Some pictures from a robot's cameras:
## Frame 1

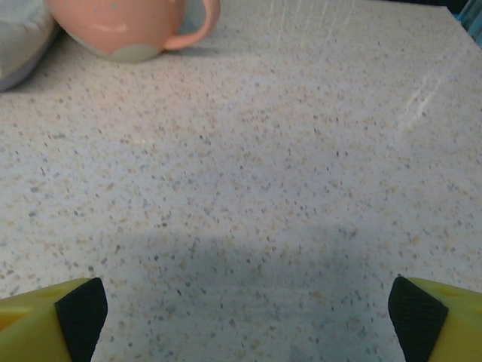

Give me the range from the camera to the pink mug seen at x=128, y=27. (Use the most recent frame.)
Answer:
212 millimeters
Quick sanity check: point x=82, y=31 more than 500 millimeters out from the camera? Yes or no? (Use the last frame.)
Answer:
no
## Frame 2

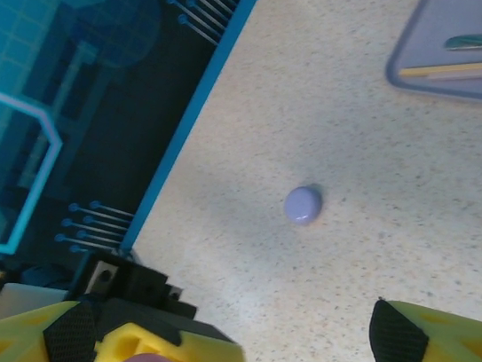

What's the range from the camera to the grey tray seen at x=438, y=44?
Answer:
397 millimeters
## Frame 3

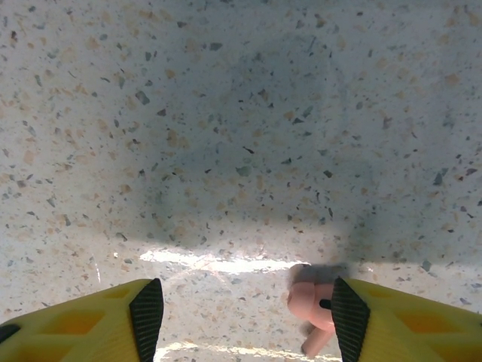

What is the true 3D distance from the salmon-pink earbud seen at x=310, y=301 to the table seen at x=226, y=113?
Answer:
69 millimeters
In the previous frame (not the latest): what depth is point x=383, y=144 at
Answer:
409 millimeters
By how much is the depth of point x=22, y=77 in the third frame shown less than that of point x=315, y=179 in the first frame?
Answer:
102 millimeters
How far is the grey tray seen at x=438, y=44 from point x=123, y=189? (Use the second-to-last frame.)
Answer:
626 millimeters
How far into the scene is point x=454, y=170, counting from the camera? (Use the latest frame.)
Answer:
91 millimeters
